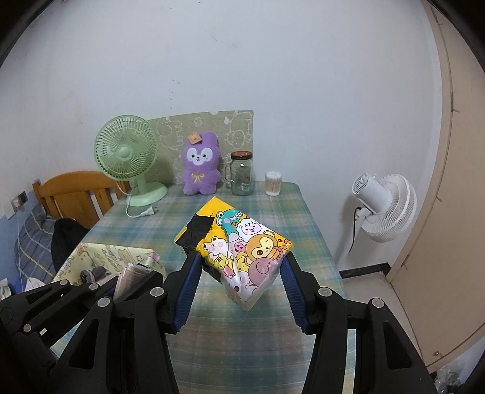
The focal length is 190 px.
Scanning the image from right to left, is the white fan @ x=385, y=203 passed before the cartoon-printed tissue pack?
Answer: Yes.
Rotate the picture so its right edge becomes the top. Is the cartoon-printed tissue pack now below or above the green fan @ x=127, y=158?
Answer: Above.
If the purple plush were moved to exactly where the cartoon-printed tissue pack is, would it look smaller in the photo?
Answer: No.
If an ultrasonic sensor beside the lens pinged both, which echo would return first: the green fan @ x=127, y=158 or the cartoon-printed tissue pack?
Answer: The cartoon-printed tissue pack.
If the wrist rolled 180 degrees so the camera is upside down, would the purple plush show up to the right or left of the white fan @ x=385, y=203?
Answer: Right.
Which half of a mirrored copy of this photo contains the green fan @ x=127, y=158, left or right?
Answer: Right.
